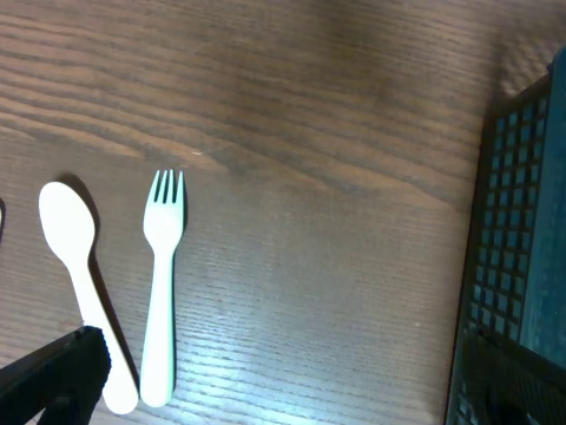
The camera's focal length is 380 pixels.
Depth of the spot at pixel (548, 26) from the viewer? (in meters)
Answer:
About 0.275 meters.
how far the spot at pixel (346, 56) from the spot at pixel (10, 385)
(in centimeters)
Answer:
About 26.4 centimeters.
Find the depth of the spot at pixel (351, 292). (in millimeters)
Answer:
About 268 millimeters.
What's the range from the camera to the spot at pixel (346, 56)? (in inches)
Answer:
About 10.6 inches.
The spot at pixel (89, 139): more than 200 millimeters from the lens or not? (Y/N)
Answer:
Y.
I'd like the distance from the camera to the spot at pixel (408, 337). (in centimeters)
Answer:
About 26.9 centimeters.
